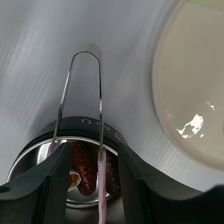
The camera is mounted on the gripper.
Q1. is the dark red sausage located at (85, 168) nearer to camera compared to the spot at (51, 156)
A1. No.

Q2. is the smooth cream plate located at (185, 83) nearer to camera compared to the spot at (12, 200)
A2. No.

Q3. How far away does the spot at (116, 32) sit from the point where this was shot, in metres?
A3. Seen from the camera, the spot at (116, 32) lies at a depth of 0.211 m.

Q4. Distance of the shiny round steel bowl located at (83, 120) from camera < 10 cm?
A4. No.

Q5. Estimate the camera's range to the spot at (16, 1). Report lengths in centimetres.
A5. The spot at (16, 1) is at a depth of 20.0 cm.

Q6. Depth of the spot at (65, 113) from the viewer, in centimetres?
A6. The range from the camera to the spot at (65, 113) is 23.0 cm.

